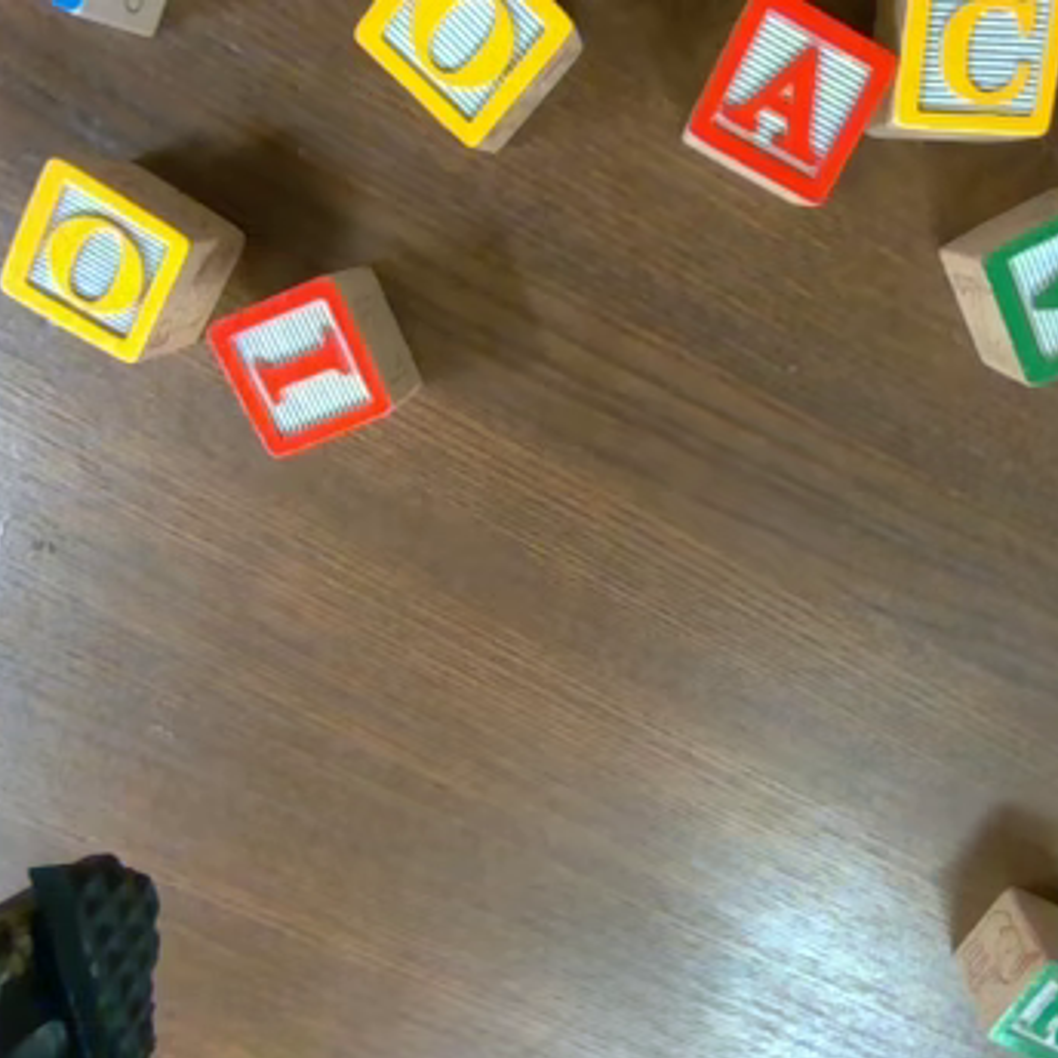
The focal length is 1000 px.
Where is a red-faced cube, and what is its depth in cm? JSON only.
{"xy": [804, 75], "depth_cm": 18.6}
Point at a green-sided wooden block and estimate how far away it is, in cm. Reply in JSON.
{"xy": [1056, 287], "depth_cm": 19.8}
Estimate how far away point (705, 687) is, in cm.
26.3
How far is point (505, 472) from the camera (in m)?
0.244
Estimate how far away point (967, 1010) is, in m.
0.298
